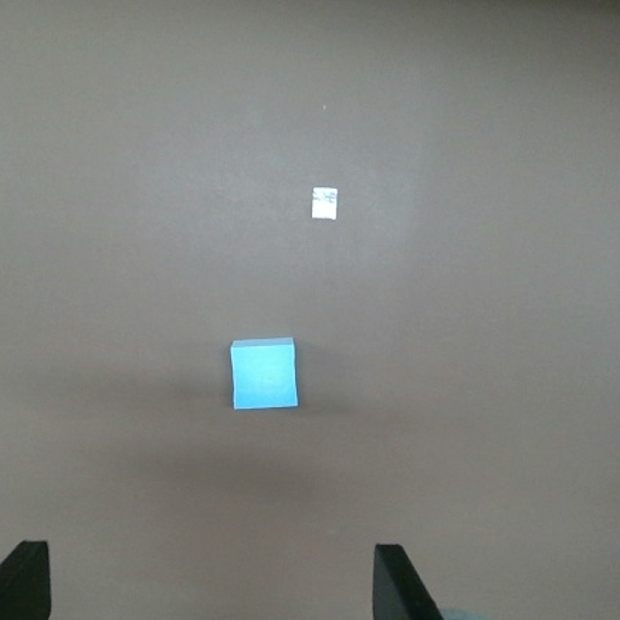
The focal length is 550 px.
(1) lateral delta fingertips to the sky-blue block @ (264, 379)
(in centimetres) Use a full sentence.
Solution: Lining my fingers up with the sky-blue block @ (264, 379) takes a sideways move of 2.5 cm right.
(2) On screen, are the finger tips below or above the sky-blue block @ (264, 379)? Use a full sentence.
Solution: The finger tips appear below the sky-blue block @ (264, 379) in the image.
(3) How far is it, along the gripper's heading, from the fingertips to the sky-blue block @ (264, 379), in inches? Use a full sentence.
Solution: Projected onto the approach axis, the distance from the fingertips to the sky-blue block @ (264, 379) comes to 14.4 in.
